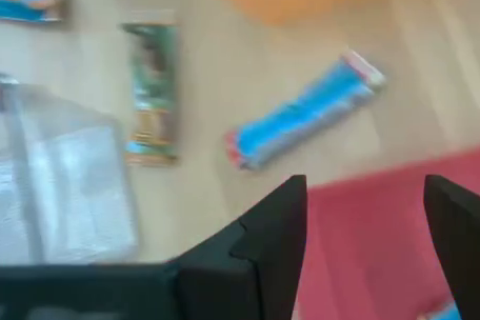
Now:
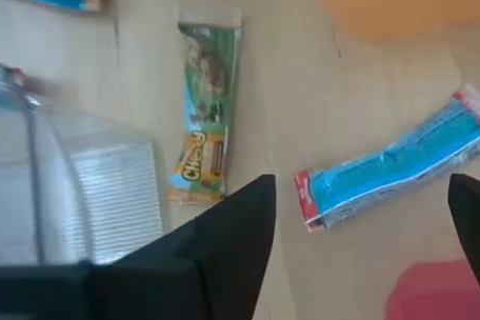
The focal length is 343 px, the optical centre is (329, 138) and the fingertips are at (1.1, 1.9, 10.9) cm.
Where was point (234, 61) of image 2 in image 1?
[172, 50]
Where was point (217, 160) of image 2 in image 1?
[163, 128]
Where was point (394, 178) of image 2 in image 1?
[300, 126]
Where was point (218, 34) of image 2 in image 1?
[160, 31]
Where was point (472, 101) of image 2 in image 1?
[353, 61]
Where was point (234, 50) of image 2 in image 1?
[172, 41]
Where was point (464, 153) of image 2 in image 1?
[350, 101]
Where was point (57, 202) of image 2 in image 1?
[43, 177]
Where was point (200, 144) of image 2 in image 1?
[149, 117]
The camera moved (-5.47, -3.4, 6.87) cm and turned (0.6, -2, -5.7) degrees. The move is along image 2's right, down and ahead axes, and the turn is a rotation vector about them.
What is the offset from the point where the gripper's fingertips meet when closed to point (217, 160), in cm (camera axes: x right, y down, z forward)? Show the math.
Match in image 1: (163, 128)
Lens distortion: small
With the camera's turn undone = (163, 128) rotated by (-0.6, 2, 5.7) degrees = (179, 116)
Shift in y = 116 − 160 = -44 px
Pixels from centre = 116 − 138 = -22 px
Depth = (focal length × move down − pixels from centre × move ahead) / shift = (343 × (-3.4) − (-22) × 6.87) / (-44) = (-1166.2 − (-151.14)) / (-44) = -1015.06 / (-44) = 23.1 cm
Right of the camera = (x − centre x) × depth / focal length = (217 − 329) × 23.1 / 343 = -7.5 cm
Down from the camera = (y − centre y) × depth / focal length = (160 − 138) × 23.1 / 343 = 1.5 cm
Offset = (right, down, depth) − fingertips = (-7.5, 1.5, 23.1) − (1.1, 1.9, 10.9) = (-8.6, -0.4, 12.2) cm
Between the fingers? no
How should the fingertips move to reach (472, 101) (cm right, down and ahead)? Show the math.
Match in image 1: (353, 61)
Lens distortion: small
With the camera's turn undone = (353, 61) rotated by (-0.6, 2, 5.7) degrees = (372, 68)
Shift in x = 372 − 472 = -100 px
Pixels from centre = 372 − 329 = 43 px
Depth = (focal length × move right − pixels from centre × move ahead) / shift = (343 × (-5.47) − 43 × 6.87) / (-100) = (-1876.21 − 295.41) / (-100) = -2171.62 / (-100) = 21.7 cm
Right of the camera = (x − centre x) × depth / focal length = (472 − 329) × 21.7 / 343 = 9.0 cm
Down from the camera = (y − centre y) × depth / focal length = (101 − 138) × 21.7 / 343 = -2.3 cm
Offset = (right, down, depth) − fingertips = (9.0, -2.3, 21.7) − (1.1, 1.9, 10.9) = (7.9, -4.2, 10.8) cm
Between the fingers? no
